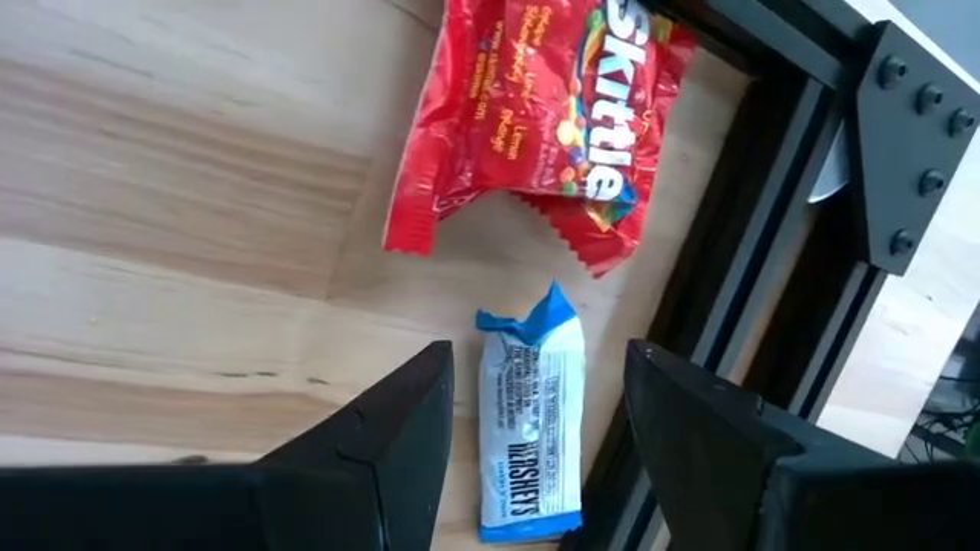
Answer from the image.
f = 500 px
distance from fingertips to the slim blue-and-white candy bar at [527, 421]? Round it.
4 centimetres
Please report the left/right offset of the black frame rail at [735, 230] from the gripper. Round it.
6 centimetres to the right
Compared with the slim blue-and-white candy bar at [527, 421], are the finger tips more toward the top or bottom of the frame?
top
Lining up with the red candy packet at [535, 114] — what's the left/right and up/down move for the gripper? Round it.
0 centimetres to the left and 5 centimetres up
